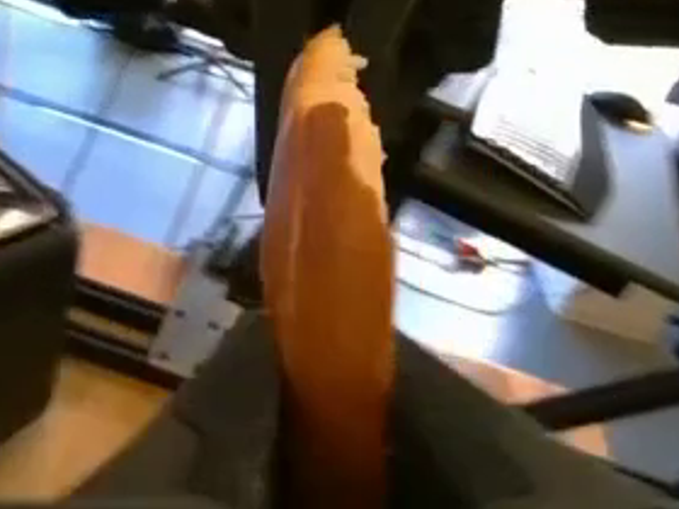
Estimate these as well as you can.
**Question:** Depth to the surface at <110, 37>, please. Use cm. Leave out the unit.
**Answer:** 309.2

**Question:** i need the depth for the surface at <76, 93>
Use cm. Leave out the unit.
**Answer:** 262.4

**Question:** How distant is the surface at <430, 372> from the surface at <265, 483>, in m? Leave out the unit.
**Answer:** 0.027

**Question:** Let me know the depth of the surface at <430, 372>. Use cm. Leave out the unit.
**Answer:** 8.7

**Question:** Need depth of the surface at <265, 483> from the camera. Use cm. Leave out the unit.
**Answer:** 6.6

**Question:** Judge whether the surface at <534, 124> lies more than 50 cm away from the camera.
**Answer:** Yes

